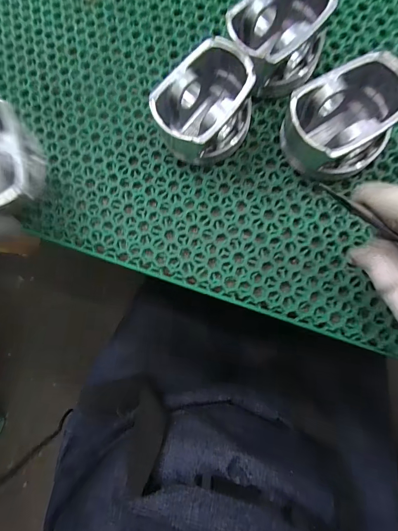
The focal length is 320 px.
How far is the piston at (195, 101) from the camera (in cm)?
25.3
